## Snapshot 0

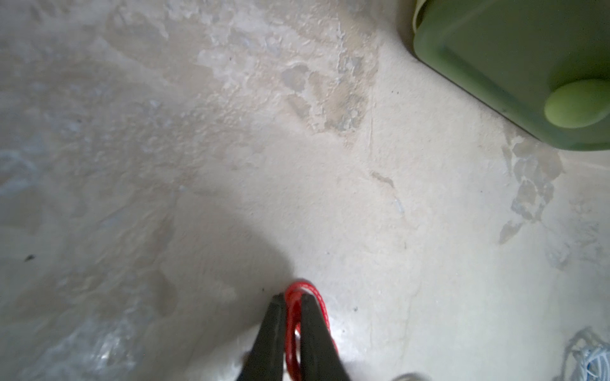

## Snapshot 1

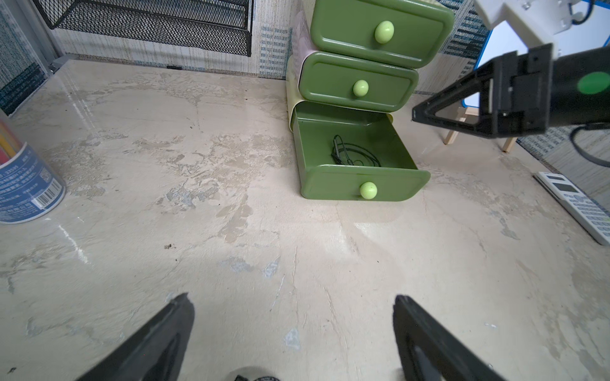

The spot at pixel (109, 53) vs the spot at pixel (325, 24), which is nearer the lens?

The nearer one is the spot at pixel (325, 24).

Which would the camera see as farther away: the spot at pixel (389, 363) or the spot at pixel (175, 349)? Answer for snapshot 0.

That would be the spot at pixel (389, 363).

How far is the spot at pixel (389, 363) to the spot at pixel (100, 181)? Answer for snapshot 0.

It comes to 16 centimeters.

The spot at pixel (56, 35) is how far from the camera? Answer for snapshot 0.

Approximately 7 centimeters.

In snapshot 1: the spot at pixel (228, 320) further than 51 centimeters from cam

no

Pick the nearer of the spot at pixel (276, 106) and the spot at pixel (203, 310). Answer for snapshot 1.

The spot at pixel (203, 310) is closer to the camera.

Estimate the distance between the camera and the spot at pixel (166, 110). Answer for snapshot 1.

About 39 centimeters from the camera.

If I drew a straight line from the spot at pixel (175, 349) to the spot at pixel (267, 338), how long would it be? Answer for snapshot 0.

4 centimeters or so.

